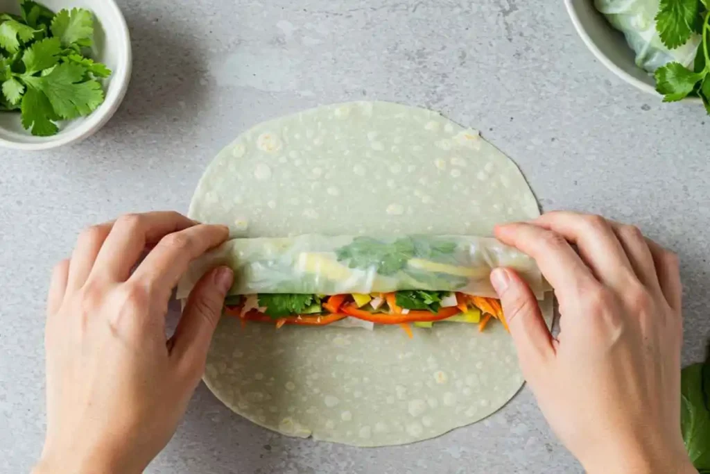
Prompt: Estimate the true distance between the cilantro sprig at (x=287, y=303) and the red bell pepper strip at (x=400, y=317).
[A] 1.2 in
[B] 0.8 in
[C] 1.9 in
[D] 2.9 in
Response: D

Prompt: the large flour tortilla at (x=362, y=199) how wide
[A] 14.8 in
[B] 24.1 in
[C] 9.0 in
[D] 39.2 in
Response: C

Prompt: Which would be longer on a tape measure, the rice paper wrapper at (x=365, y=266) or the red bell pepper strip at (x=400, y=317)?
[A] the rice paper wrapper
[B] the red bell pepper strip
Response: A

